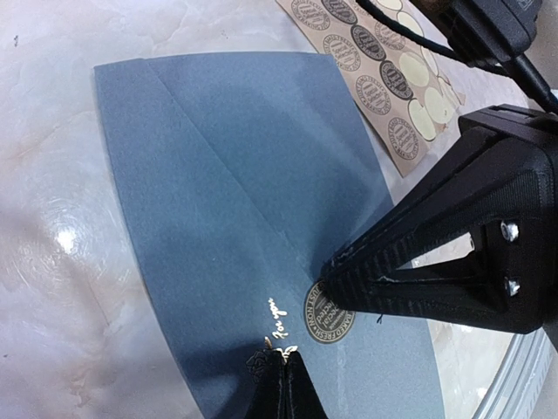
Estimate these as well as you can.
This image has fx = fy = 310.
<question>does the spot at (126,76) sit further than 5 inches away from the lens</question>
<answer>no</answer>
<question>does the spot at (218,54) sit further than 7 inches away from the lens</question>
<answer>no</answer>
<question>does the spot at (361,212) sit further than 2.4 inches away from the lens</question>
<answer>yes</answer>
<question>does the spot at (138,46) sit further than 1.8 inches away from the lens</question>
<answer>yes</answer>
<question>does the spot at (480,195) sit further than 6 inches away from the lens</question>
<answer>no</answer>
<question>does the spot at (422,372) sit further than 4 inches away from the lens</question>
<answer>yes</answer>
